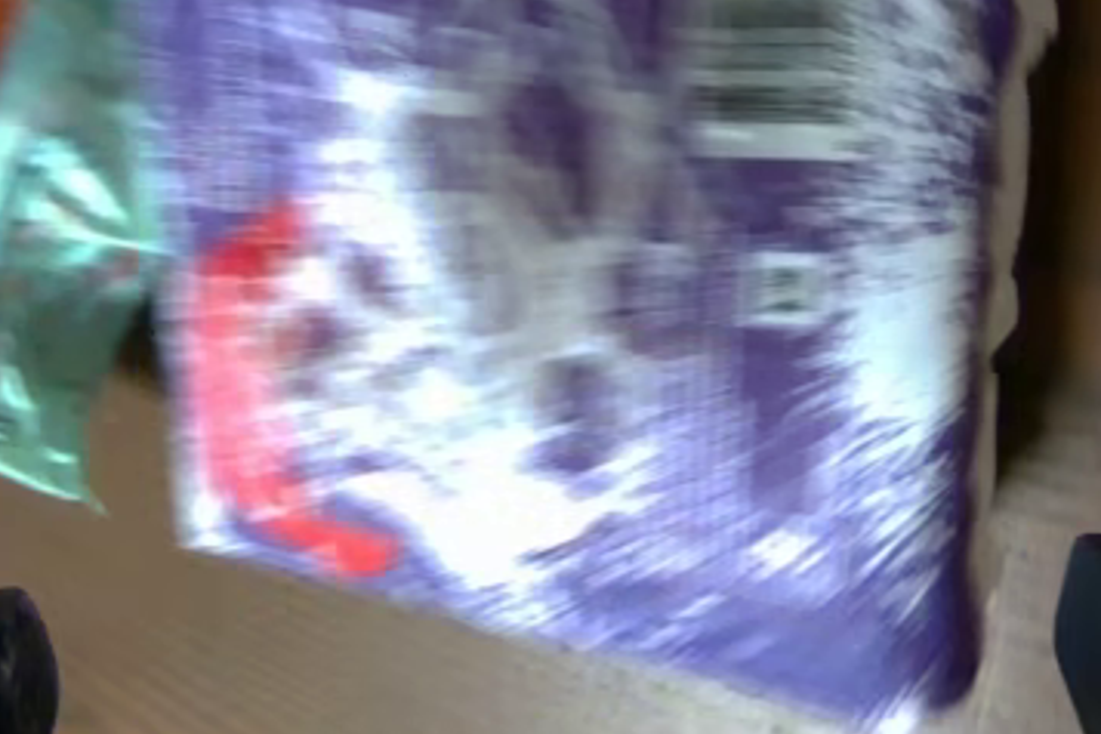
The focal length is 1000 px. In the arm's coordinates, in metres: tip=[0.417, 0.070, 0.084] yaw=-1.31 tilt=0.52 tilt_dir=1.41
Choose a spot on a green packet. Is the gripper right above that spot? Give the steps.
Green packet: pixel (44, 251)
Where the gripper would land: (650, 512)
Gap right in the image ≈ -0.144 m
Gap up in the image ≈ 0.015 m
Image right, in the arm's axes = (cos(yaw), sin(yaw)) = (cos(-1.31), sin(-1.31)) = (0.258, -0.966)
Image up, in the arm's axes = (-sin(yaw), cos(yaw)) = (0.966, 0.258)
Move = gap right × image right + gap up × image up = -0.144 × (0.258, -0.966) + 0.015 × (0.966, 0.258) = (-0.023, 0.143) m
Target = tip + move = (0.417, 0.070) + (-0.023, 0.143) = (0.394, 0.213) m
Length of the move = √((-0.023)² + 0.143²) = 0.145 m
Lined up (within 0.02 m)? 0.145 ≥ 0.02, so no
